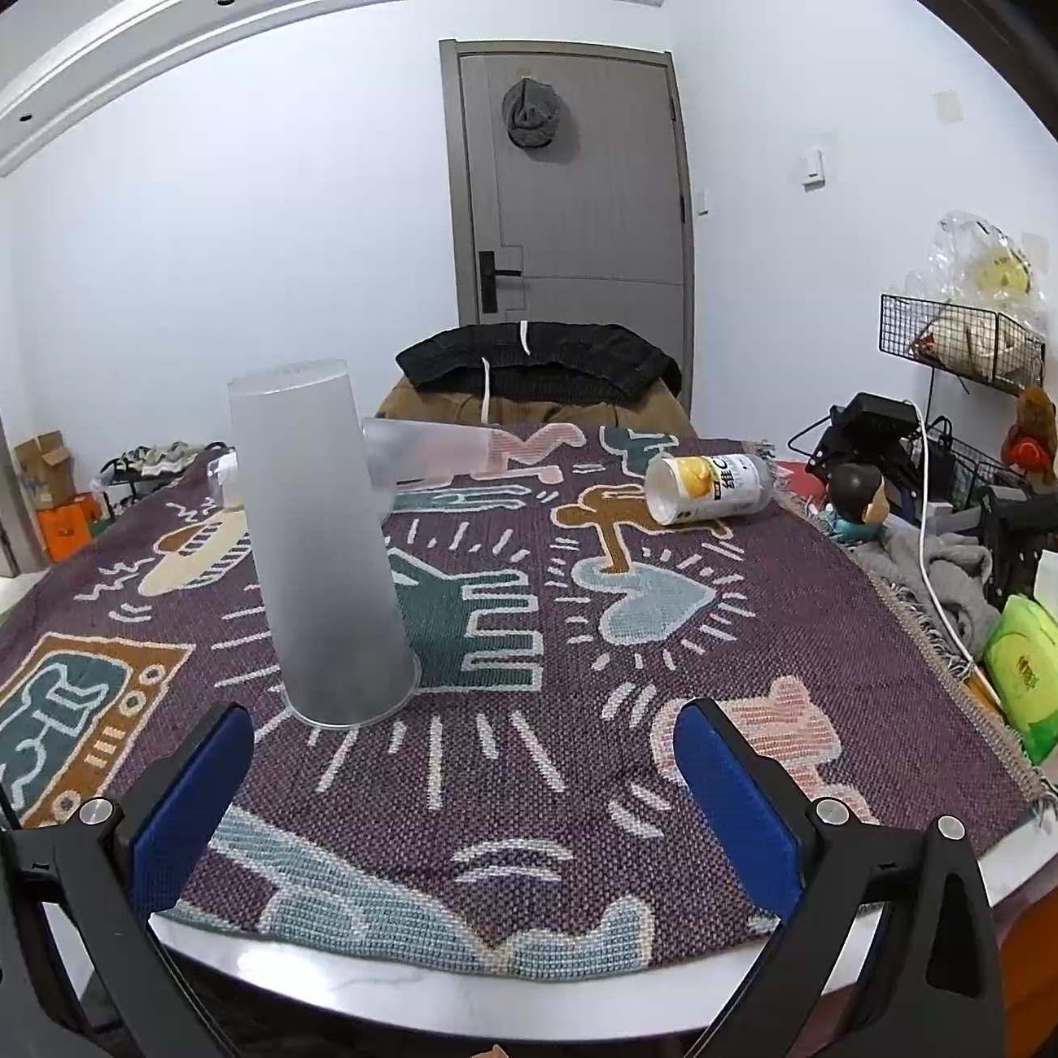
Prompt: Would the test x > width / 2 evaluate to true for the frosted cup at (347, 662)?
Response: No.

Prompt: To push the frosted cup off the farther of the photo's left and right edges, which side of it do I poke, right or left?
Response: Left.

